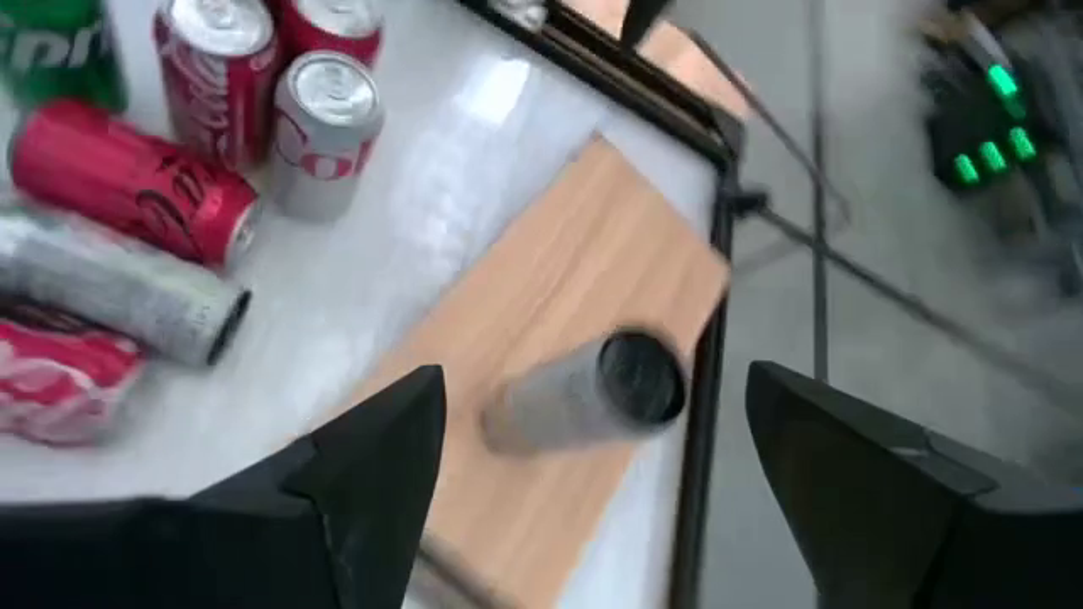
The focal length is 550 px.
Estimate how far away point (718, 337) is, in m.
0.586
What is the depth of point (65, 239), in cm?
30.1
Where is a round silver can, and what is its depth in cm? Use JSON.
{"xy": [599, 396], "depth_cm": 26.4}
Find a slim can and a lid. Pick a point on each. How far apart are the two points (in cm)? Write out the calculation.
Slim can: pixel (329, 107), depth ≈ 33.7 cm
Lid: pixel (227, 26), depth ≈ 32.1 cm
Offset in the image plane ≈ 7.0 cm
Depth offset = 33.7 − 32.1 = 1.6 cm
Straight-line distance = √(offset in the image plane² + depth offset²) = √(7.0² + 1.6²) = 7.2 cm
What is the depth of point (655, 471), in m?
0.503
